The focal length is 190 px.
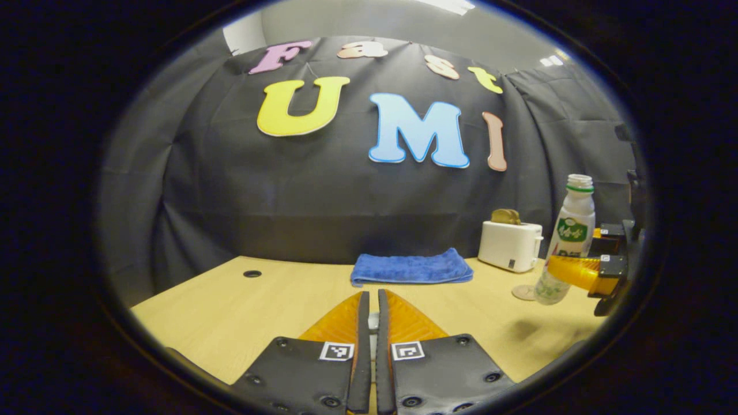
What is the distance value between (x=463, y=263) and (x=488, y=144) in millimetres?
600

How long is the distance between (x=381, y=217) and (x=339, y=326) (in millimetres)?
535

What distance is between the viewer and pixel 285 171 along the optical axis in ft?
1.82

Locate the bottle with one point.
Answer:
[567,236]

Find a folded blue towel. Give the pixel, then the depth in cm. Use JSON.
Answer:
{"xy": [410, 268], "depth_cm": 52.6}

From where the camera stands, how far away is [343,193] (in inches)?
23.08

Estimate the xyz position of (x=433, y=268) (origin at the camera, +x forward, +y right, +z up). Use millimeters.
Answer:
(506, 191, -190)

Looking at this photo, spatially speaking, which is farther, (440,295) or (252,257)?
(252,257)

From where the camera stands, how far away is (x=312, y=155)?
56.6 centimetres

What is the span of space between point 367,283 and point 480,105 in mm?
1026

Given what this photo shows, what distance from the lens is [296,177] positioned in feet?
1.84

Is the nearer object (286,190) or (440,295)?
(440,295)

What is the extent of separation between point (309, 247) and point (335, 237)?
10.0cm

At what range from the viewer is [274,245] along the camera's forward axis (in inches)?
23.06

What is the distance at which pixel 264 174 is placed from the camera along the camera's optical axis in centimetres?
54.4

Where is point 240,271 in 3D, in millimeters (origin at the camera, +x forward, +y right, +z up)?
(453, -417, -213)

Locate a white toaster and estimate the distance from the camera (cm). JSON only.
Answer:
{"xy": [510, 244], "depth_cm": 46.7}

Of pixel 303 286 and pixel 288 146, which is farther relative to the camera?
pixel 288 146

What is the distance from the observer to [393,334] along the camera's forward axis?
0.07 metres

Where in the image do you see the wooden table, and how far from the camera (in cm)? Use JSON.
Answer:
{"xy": [230, 311], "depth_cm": 24.0}

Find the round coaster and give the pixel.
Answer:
[523, 292]

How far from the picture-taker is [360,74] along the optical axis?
1.891ft
